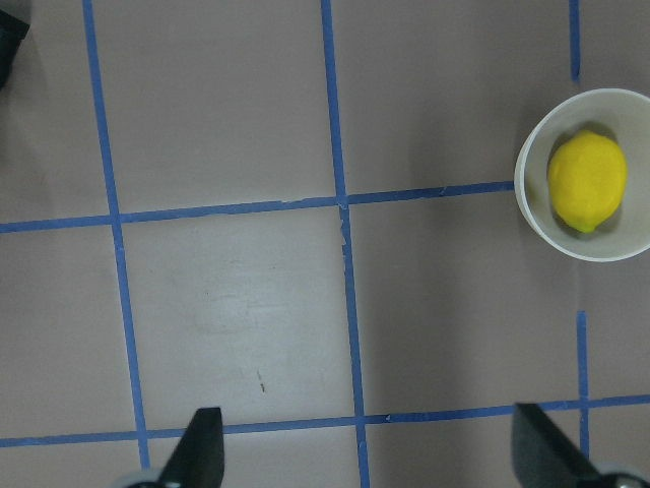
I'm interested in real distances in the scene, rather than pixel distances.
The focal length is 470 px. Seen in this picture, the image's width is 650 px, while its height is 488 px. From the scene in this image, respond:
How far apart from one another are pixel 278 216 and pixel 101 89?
22.0cm

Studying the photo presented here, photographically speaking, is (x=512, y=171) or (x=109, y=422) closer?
(x=512, y=171)

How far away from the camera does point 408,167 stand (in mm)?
480

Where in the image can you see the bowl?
(530,198)

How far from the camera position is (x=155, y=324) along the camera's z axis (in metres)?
0.50

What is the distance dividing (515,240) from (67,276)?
18.62 inches

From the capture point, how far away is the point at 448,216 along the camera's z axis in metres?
0.48

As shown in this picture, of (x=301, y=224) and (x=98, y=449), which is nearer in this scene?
(x=301, y=224)

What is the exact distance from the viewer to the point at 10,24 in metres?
0.45

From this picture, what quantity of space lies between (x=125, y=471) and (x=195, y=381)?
134mm

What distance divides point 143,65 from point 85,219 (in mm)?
169

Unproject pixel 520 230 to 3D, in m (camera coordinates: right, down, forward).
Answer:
(0.198, -0.013, 0.486)

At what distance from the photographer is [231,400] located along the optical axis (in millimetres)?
512

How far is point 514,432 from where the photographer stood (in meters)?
0.14

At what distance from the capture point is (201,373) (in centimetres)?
50.9

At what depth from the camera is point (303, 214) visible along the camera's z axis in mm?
487

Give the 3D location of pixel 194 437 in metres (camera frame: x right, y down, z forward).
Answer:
(-0.036, 0.052, 0.125)
